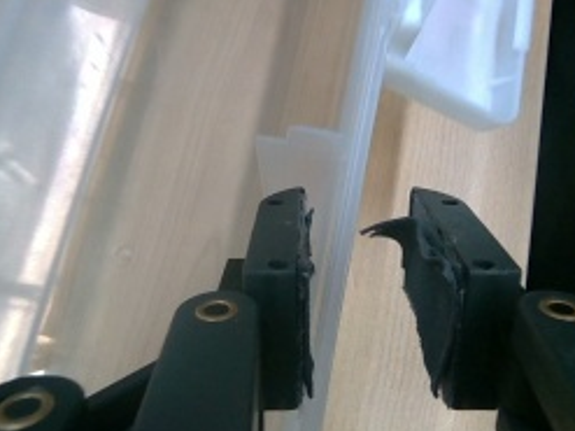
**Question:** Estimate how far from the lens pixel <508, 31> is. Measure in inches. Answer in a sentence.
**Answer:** The camera sees pixel <508, 31> at a depth of 5.7 inches.

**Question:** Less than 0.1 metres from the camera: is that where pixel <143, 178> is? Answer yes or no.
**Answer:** No

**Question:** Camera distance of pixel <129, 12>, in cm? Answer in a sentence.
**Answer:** From the viewpoint of this photo, pixel <129, 12> is 22.4 centimetres away.

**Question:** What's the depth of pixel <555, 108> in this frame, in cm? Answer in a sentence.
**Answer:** The camera sees pixel <555, 108> at a depth of 22.9 centimetres.

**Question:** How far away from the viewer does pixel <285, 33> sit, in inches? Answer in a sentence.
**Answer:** In camera coordinates, pixel <285, 33> has a depth of 8.7 inches.

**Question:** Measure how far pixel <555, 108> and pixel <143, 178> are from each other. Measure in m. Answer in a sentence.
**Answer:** The distance separating pixel <555, 108> and pixel <143, 178> is roughly 0.187 metres.

